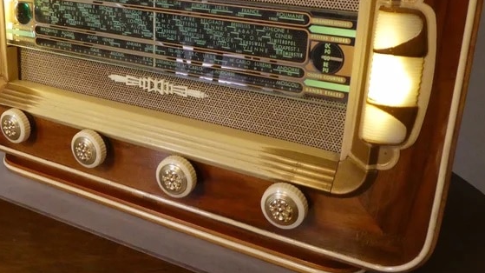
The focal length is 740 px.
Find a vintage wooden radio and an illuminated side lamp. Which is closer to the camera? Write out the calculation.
Vintage wooden radio: pixel (225, 43), depth: about 67.2 cm
Illuminated side lamp: pixel (395, 76), depth: about 57.8 cm
Depths: 57.8 < 67.2
Closer to the camera: illuminated side lamp
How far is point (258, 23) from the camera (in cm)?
65.1
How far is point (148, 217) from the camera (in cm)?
74.9
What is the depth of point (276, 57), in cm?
64.9
